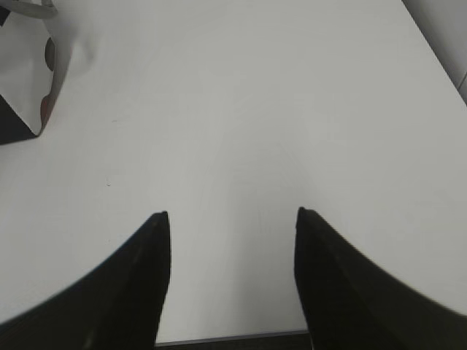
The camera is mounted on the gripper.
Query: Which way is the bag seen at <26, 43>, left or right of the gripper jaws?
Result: I'd say left.
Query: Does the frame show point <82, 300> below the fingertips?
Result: Yes.
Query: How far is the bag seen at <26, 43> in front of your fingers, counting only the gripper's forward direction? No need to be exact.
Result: About 36 centimetres.
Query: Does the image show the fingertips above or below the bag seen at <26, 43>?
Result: In the image, the fingertips are below the bag seen at <26, 43>.
